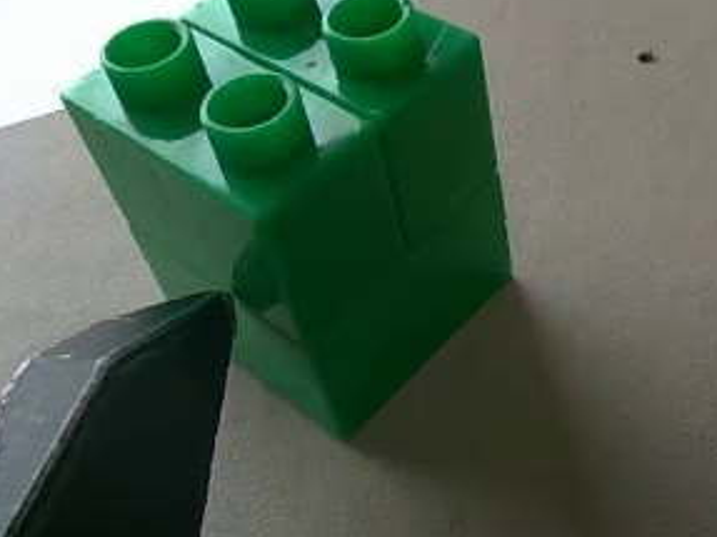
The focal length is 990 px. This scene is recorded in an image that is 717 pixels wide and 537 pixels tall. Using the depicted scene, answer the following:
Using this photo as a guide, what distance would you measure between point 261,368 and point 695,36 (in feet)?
0.282

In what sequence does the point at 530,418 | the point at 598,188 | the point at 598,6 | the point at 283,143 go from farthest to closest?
the point at 598,6
the point at 598,188
the point at 530,418
the point at 283,143

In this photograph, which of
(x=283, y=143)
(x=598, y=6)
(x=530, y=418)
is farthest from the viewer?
(x=598, y=6)

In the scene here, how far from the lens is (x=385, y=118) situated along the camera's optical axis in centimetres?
9.6

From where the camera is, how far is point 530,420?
0.110 m

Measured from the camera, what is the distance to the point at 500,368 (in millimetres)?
116

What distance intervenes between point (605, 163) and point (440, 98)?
44 mm

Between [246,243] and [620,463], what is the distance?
46mm

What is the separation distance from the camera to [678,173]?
0.427 feet

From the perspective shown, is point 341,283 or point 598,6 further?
point 598,6

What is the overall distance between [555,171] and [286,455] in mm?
54

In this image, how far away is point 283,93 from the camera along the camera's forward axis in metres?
0.094

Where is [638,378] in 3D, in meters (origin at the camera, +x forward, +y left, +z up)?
(0.110, -0.032, -0.013)

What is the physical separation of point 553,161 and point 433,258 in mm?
37

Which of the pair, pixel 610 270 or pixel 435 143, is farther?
pixel 610 270

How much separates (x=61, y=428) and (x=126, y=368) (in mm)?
11

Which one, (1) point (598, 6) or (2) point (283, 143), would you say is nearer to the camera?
(2) point (283, 143)

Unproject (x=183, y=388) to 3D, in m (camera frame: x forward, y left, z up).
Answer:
(0.094, 0.016, -0.011)

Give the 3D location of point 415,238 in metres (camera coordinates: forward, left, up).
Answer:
(0.105, -0.006, 0.003)

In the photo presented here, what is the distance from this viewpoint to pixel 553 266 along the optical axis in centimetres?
12.4

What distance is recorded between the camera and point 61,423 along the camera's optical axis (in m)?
0.072

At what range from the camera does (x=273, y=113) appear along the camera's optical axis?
0.318ft

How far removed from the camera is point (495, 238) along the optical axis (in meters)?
0.116
